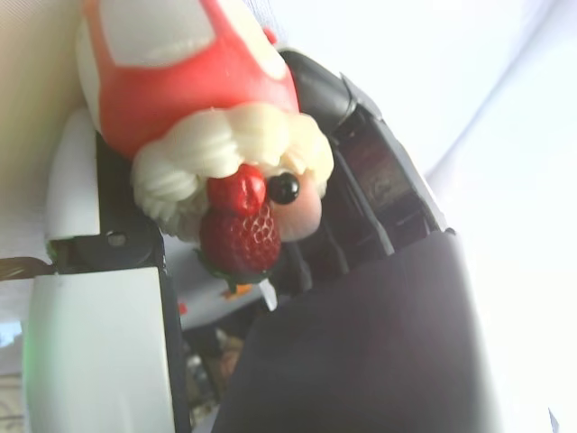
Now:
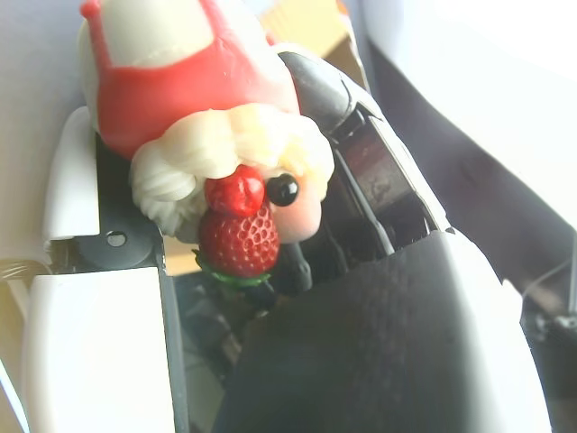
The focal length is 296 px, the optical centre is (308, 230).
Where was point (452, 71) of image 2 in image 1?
[493, 267]
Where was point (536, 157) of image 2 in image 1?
[541, 355]
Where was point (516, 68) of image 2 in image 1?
[555, 298]
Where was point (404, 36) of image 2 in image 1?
[460, 223]
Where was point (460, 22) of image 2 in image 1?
[522, 248]
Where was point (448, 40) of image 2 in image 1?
[503, 250]
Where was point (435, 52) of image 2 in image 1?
[485, 249]
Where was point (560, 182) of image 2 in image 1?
[555, 382]
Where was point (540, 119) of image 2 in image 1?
[558, 336]
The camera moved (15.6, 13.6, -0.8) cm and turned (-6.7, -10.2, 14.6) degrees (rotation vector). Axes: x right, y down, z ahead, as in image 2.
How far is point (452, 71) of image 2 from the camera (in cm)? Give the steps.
Same point in image 1: (493, 267)
Lens distortion: small
Corrected for the turn = (493, 267) rotated by (6.7, 10.2, -14.6) degrees = (576, 173)
Parallax in x = 576 - 452 = 124 px
Pixels from centre = 576 - 308 = 268 px
Depth = (focal length * move right - pixels from centre * move ahead) / parallax = (296 * 15.6 - 268 * (-0.8)) / 124 = (4617.6 - (-214.4)) / 124 = 4832 / 124 = 39.0 cm
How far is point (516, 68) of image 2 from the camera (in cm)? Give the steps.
Same point in image 1: (555, 298)
Lens distortion: small
Corrected for the turn = (555, 298) rotated by (6.7, 10.2, -14.6) degrees = (665, 189)
Parallax in x = 665 - 516 = 149 px
Pixels from centre = 665 - 308 = 357 px
Depth = (focal length * move right - pixels from centre * move ahead) / parallax = (296 * 15.6 - 357 * (-0.8)) / 149 = (4617.6 - (-285.6)) / 149 = 4903.2 / 149 = 32.9 cm
